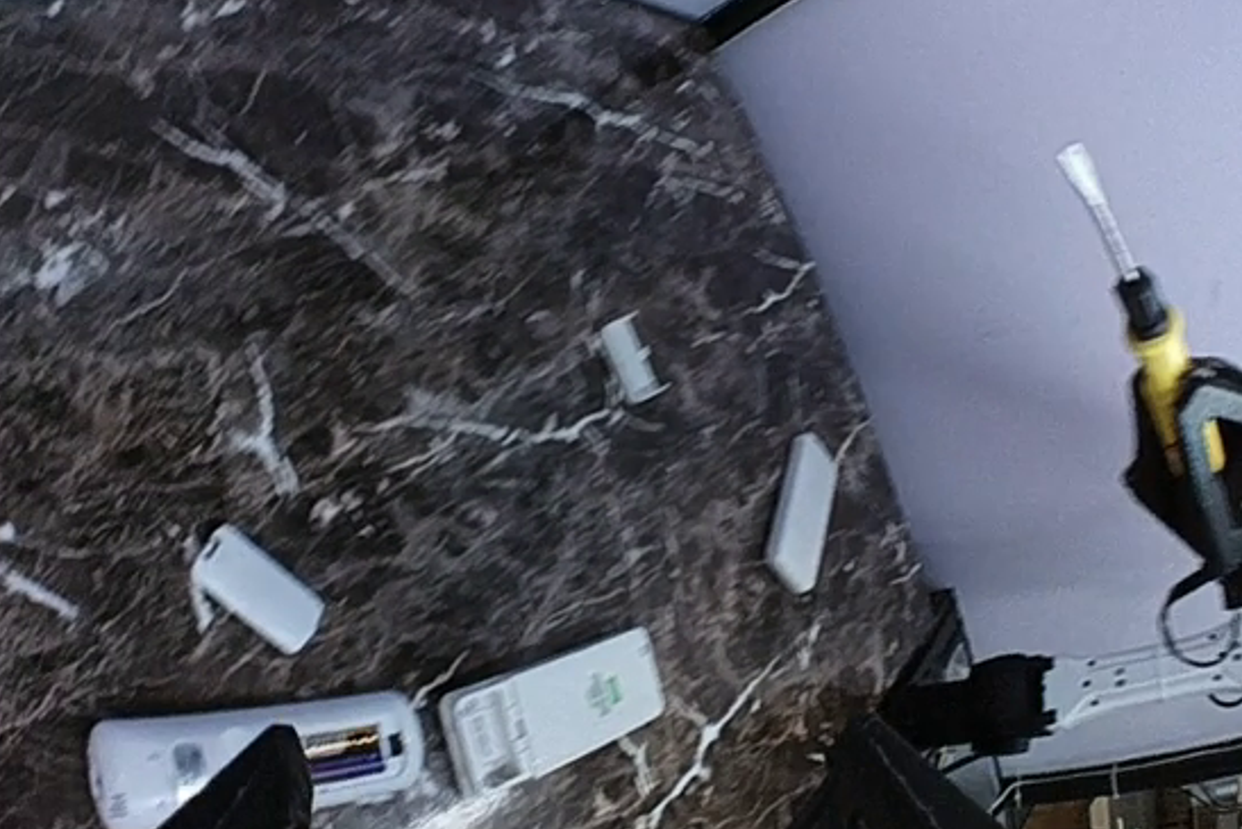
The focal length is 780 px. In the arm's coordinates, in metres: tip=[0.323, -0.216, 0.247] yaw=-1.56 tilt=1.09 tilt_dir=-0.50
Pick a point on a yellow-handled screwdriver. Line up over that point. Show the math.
Yellow-handled screwdriver: pixel (1156, 325)
Where the gripper would land: (145, 702)
Error right in the image ≈ 0.157 m
Error up in the image ≈ 0.091 m
Image right, in the arm's axes = (cos(yaw), sin(yaw)) = (cos(-1.56), sin(-1.56)) = (0.011, -1.000)
Image up, in the arm's axes = (-sin(yaw), cos(yaw)) = (1.000, 0.011)
Move = error right × image right + error up × image up = 0.157 × (0.011, -1.000) + 0.091 × (1.000, 0.011) = (0.093, -0.156) m
Goal = tip + move = (0.323, -0.216) + (0.093, -0.156) = (0.416, -0.372) m
Length of the move = √(0.093² + (-0.156)²) = 0.182 m
Lined up to begin with (within 0.02 m)? 0.182 ≥ 0.02, so no
